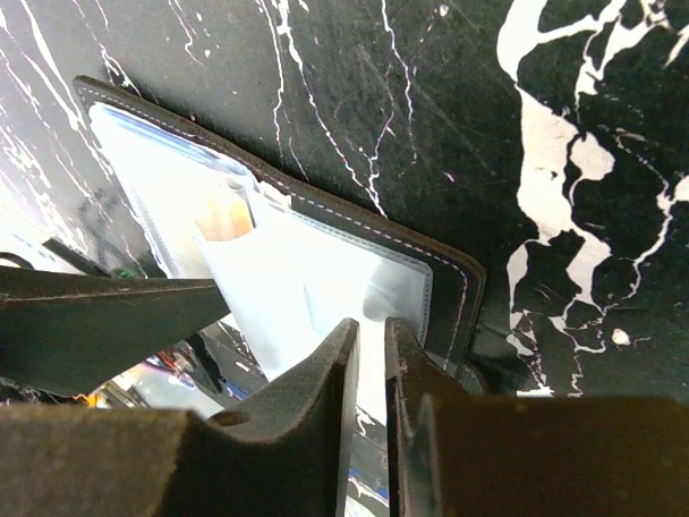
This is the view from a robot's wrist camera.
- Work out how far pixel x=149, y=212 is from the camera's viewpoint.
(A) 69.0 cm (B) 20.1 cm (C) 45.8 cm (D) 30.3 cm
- (B)
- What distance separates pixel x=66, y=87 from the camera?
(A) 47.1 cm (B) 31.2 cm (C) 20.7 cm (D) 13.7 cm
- (C)
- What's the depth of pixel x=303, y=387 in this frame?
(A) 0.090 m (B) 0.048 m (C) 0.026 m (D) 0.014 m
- (A)
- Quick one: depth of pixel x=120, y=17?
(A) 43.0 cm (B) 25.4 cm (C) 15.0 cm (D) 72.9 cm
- (C)
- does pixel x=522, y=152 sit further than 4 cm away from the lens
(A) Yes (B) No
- (A)
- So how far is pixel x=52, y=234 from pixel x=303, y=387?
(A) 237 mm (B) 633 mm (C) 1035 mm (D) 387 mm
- (D)
